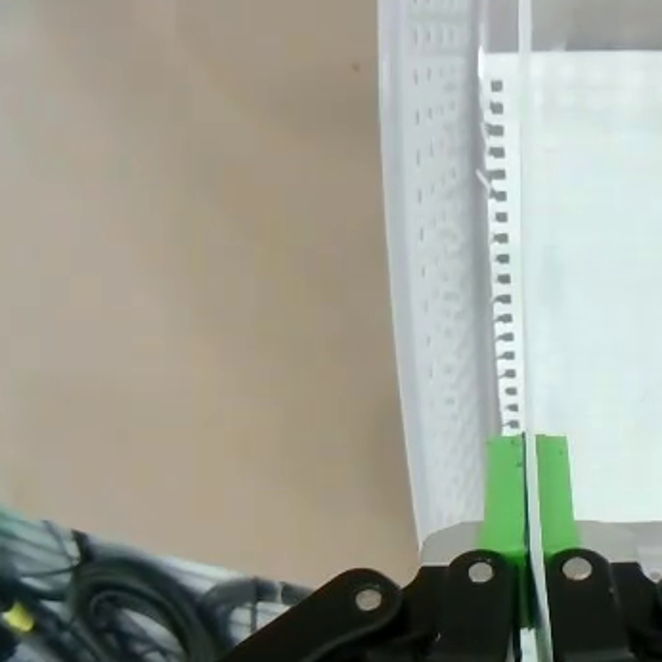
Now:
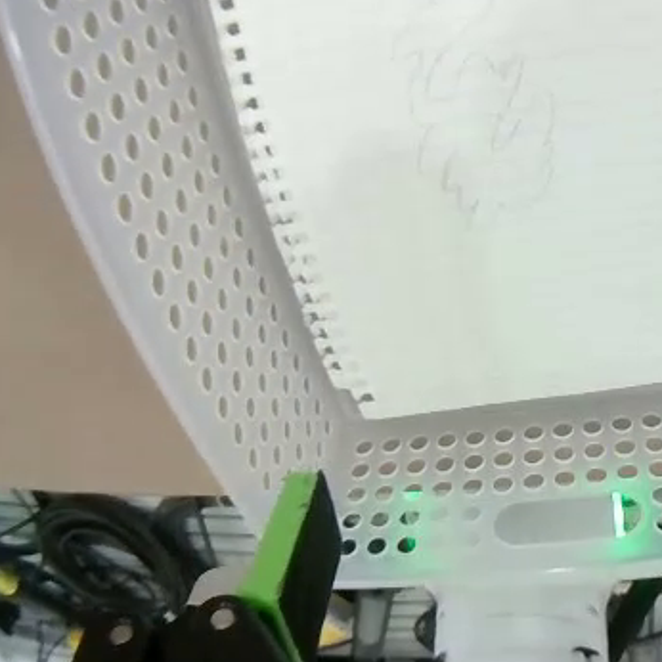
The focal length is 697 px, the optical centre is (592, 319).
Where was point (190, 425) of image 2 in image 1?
[424, 524]
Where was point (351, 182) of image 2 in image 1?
[568, 355]
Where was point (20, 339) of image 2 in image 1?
[189, 411]
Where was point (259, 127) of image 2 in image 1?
[504, 295]
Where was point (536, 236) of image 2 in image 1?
out of view
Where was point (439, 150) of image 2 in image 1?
[646, 343]
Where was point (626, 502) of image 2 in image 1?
out of view
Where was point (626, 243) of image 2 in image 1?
out of view
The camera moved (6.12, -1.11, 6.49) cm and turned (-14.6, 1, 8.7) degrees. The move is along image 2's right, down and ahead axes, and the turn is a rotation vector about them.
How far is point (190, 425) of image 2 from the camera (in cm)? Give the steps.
Match in image 1: (424, 524)
Lens distortion: too large to triangulate
Estimated depth ~ 17.8 cm
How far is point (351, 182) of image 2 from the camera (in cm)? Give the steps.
Match in image 1: (568, 355)
Lens distortion: too large to triangulate
Estimated depth ~ 21.6 cm
